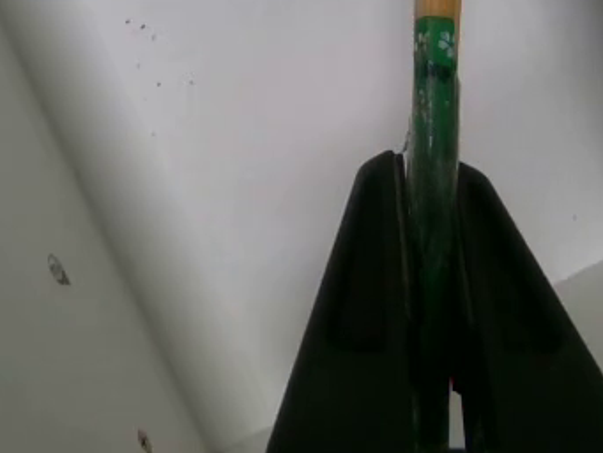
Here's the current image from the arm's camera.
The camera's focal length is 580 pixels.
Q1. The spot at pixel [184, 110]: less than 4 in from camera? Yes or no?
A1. no

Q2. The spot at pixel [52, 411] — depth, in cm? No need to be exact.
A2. 16 cm

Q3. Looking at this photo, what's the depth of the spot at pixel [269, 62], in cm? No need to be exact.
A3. 26 cm

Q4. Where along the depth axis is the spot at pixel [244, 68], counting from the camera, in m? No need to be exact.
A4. 0.26 m

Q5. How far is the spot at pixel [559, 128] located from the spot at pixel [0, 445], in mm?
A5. 248 mm

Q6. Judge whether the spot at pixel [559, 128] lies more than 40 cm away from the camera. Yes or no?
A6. no

